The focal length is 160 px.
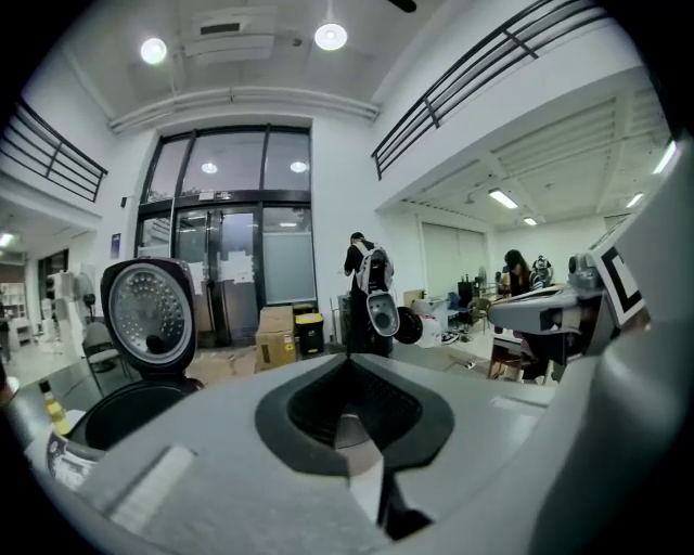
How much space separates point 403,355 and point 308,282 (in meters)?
1.953

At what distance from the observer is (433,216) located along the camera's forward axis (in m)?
3.538

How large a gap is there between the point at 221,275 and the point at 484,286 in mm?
6340

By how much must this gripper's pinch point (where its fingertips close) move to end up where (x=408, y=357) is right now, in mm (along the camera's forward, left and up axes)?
(1889, -841, -1056)

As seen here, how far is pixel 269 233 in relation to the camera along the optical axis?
104.26 inches

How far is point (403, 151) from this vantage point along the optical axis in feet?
7.305

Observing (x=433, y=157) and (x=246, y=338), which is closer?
(x=433, y=157)

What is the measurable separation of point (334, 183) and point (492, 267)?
5909 millimetres

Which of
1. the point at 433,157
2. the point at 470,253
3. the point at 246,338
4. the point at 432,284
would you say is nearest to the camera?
the point at 433,157

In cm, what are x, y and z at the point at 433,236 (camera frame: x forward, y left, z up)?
(364.7, -213.3, 94.2)

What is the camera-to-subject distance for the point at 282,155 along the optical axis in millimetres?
2711

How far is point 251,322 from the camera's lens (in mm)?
2524

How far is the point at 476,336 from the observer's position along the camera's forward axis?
101.90 inches

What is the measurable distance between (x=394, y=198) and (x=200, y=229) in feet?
11.000

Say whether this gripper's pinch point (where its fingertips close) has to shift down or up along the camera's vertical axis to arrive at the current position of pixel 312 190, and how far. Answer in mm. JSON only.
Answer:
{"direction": "up", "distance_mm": 1563}

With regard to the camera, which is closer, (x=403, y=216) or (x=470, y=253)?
(x=403, y=216)

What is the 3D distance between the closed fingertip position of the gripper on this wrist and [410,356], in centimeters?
236.1

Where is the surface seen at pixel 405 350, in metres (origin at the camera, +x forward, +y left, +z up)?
(2.192, -0.870, -1.104)

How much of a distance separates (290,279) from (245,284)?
0.764 m

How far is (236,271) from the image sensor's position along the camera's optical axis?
243.8cm

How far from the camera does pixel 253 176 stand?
2.511 meters

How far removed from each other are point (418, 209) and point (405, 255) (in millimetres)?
1163

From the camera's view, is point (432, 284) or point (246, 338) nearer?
point (246, 338)

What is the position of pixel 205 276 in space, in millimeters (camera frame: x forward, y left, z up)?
(2238, 2333, -26)

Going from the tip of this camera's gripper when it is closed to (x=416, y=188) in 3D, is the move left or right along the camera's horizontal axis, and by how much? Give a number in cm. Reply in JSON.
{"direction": "right", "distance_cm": 106.5}

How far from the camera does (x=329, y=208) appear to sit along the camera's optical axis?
2.718 metres

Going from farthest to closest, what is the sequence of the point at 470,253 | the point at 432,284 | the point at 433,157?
the point at 470,253
the point at 432,284
the point at 433,157
